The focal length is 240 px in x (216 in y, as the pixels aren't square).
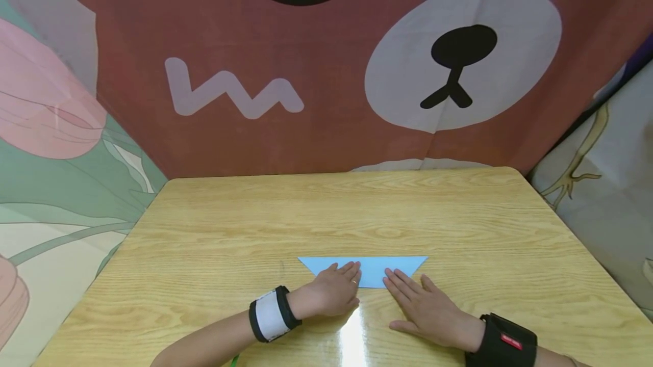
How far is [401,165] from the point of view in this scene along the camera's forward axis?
0.660 m

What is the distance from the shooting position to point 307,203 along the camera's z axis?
61.9cm

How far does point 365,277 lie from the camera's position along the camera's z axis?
18.28 inches

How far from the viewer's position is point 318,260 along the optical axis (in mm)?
497

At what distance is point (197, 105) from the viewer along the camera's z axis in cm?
53.4

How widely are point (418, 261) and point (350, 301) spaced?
178 millimetres

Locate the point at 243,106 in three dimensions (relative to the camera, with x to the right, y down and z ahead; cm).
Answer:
(-17.4, -18.7, 52.2)

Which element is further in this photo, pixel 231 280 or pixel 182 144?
pixel 182 144

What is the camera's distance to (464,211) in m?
0.566

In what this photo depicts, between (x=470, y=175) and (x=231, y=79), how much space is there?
641 mm

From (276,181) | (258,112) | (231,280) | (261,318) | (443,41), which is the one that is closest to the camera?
(261,318)

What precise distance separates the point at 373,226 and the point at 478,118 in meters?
0.351

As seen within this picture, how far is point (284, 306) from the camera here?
328mm

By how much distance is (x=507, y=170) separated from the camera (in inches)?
25.64

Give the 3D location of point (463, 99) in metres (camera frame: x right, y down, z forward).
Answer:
(0.284, -0.192, 0.492)

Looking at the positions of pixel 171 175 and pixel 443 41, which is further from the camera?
pixel 171 175

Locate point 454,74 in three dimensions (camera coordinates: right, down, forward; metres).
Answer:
(0.245, -0.228, 0.454)

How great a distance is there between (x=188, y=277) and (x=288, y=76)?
0.493 m

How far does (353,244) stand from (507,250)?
30.8 cm

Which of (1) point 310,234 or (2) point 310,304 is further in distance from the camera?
(1) point 310,234

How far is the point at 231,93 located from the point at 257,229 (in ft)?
1.113

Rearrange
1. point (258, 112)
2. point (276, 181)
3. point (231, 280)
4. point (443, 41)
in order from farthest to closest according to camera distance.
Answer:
point (276, 181) → point (258, 112) → point (231, 280) → point (443, 41)

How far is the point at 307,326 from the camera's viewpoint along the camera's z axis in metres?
0.397
